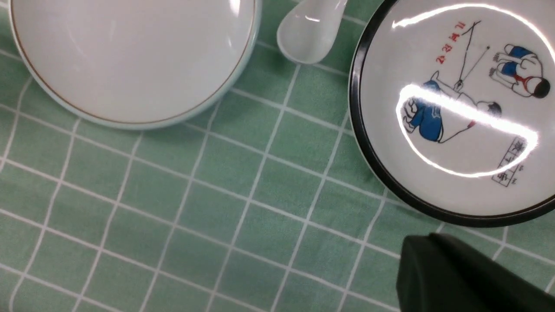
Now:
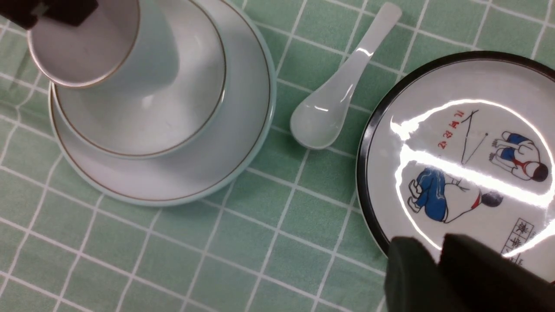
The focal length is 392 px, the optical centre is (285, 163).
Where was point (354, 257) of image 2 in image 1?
[345, 180]
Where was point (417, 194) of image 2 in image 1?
[412, 113]
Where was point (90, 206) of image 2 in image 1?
[67, 131]
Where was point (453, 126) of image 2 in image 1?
[453, 39]
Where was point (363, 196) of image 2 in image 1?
[355, 117]
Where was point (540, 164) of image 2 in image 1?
[542, 80]
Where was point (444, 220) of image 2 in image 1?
[438, 140]
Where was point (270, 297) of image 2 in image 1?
[260, 221]
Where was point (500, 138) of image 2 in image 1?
[502, 52]
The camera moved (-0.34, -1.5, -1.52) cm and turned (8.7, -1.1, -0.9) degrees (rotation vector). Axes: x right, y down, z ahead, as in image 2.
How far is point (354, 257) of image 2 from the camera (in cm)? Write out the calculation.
In image 1: (345, 180)
Lens distortion: small
With the camera's turn undone = (345, 180) rotated by (-8.7, 1.1, 0.9) degrees = (353, 242)
Disparity in y = 242 - 257 = -15 px
Pixels from centre = 242 - 163 = 79 px
Depth = (focal length × move down - pixels from centre × move ahead) / disparity = (392 × (-1.5) - 79 × (-1.52)) / (-15) = (-588 - (-120.08)) / (-15) = -467.92 / (-15) = 31.2 cm
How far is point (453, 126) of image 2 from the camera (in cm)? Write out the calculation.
In image 1: (453, 39)
Lens distortion: small
With the camera's turn undone = (453, 39) rotated by (-8.7, 1.1, 0.9) degrees = (457, 104)
Disparity in y = 104 - 126 = -22 px
Pixels from centre = 104 - 163 = -59 px
Depth = (focal length × move down - pixels from centre × move ahead) / disparity = (392 × (-1.5) - (-59) × (-1.52)) / (-22) = (-588 - 89.68) / (-22) = -677.68 / (-22) = 30.8 cm
